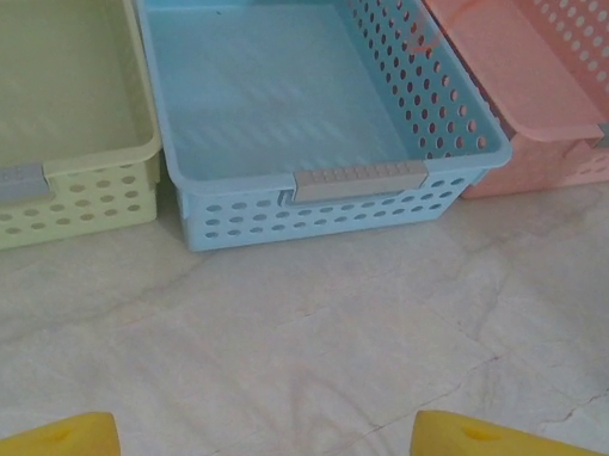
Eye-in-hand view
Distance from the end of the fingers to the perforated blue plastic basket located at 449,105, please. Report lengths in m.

The perforated blue plastic basket located at 449,105 sits 0.308 meters from the gripper's fingertips.

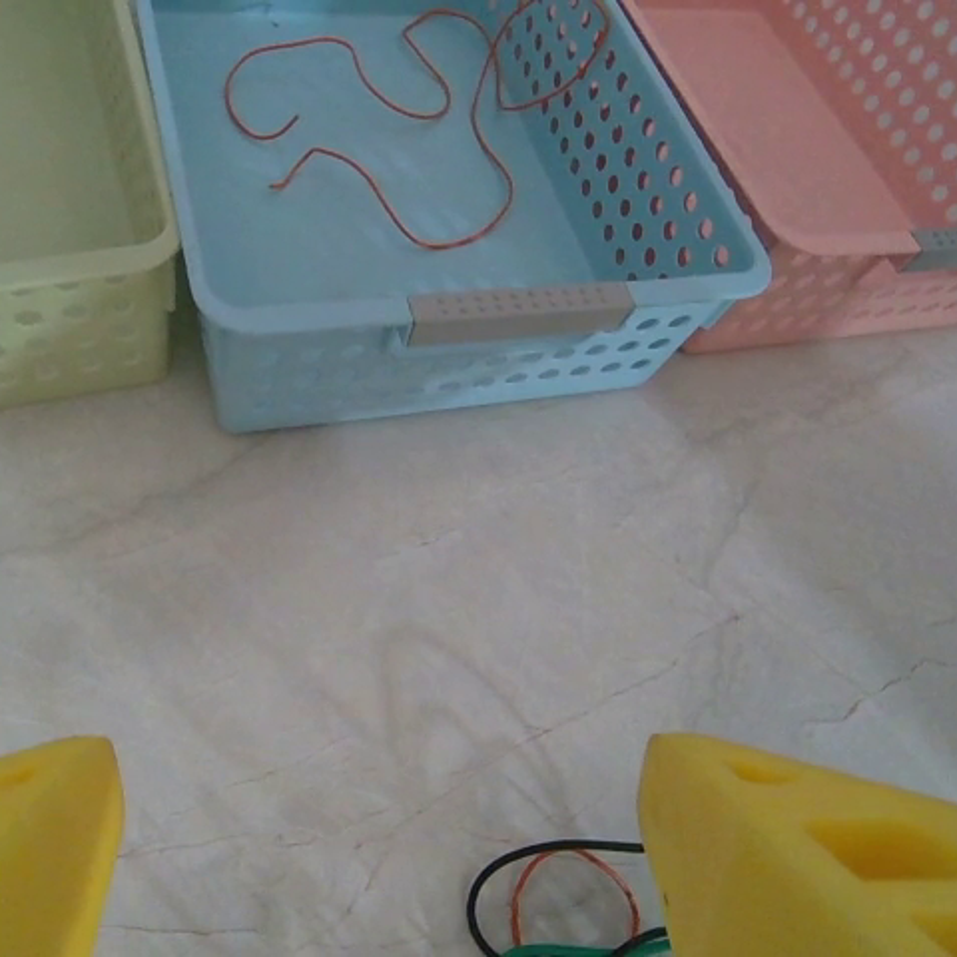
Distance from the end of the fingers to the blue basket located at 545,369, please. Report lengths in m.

The blue basket located at 545,369 sits 0.243 meters from the gripper's fingertips.

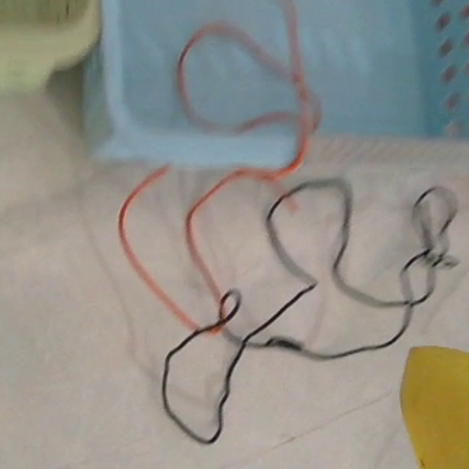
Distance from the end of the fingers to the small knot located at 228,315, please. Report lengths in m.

The small knot located at 228,315 sits 0.164 meters from the gripper's fingertips.

